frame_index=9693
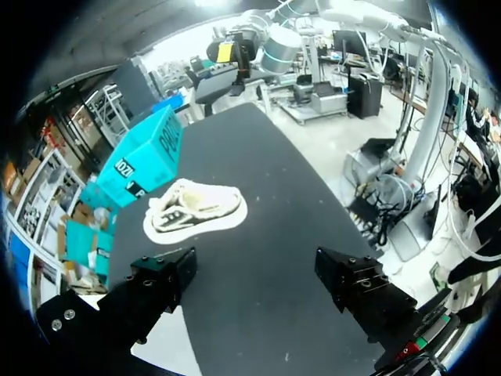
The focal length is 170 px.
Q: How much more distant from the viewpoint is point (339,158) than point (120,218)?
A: 88.1 cm
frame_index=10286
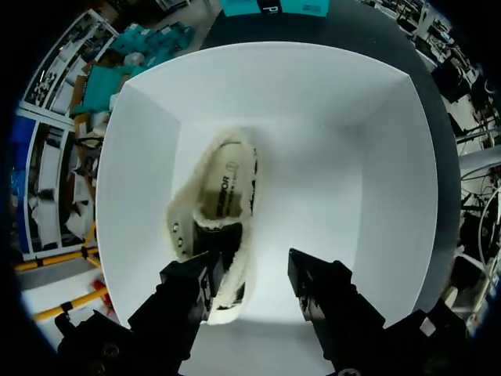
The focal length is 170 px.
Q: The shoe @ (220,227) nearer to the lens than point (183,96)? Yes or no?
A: yes
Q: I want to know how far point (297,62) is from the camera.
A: 10.9 cm
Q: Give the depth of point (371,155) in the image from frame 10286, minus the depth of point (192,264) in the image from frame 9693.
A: 8.7 cm
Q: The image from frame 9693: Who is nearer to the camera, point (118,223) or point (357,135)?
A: point (118,223)
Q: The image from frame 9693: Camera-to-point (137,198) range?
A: 48.3 cm
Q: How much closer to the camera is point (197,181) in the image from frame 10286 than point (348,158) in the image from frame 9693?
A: 78.7 cm
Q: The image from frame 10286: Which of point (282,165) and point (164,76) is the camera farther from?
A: point (282,165)
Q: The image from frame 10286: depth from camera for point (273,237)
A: 21.7 cm
